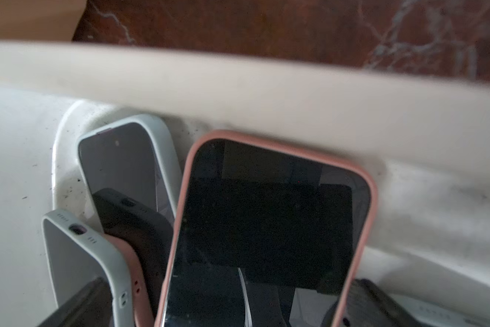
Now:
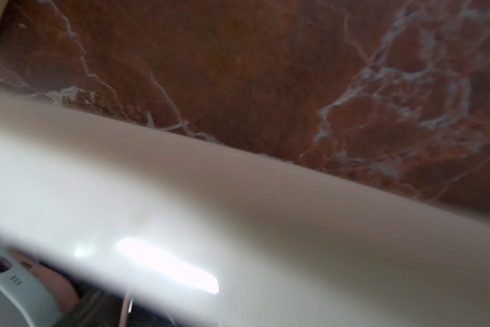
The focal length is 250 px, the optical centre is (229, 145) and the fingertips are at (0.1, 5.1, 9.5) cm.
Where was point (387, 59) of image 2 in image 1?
[398, 36]
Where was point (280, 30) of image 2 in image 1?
[303, 20]
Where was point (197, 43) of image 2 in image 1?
[233, 37]
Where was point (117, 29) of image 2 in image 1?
[166, 32]
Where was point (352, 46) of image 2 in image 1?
[366, 27]
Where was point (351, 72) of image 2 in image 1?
[367, 49]
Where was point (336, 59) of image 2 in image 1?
[353, 40]
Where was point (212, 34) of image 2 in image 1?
[245, 29]
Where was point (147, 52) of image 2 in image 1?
[191, 48]
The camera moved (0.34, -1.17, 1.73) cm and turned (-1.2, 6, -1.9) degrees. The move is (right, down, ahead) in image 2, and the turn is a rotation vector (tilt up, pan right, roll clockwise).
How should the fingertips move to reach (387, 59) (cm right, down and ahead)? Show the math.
Same point in image 1: (398, 36)
Lens distortion: small
With the camera's turn undone = (398, 36) rotated by (1.2, -6, 1.9) degrees = (367, 42)
Shift in x = 367 - 387 = -20 px
Pixels from centre = 367 - 229 = 138 px
Depth = (focal length * move right - pixels from centre * move ahead) / shift = (250 * 0.34 - 138 * 1.73) / (-20) = (85 - 238.74) / (-20) = -153.74 / (-20) = 7.7 cm
Right of the camera: about 4.9 cm
Down from the camera: about -2.5 cm
From the fingertips = (right, down, depth) - fingertips = (4.9, -2.5, 7.7) - (0.1, 5.1, 9.5) = (4.8, -7.6, -1.8) cm
Between the fingers? no
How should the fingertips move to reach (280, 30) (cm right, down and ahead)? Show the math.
Same point in image 1: (303, 20)
Lens distortion: small, but non-square pixels can throw off triangulation
Depth: about 8.3 cm
Right of the camera: about 1.7 cm
Down from the camera: about -3.6 cm
From the fingertips = (right, down, depth) - fingertips = (1.7, -3.6, 8.3) - (0.1, 5.1, 9.5) = (1.6, -8.7, -1.2) cm
Between the fingers? no
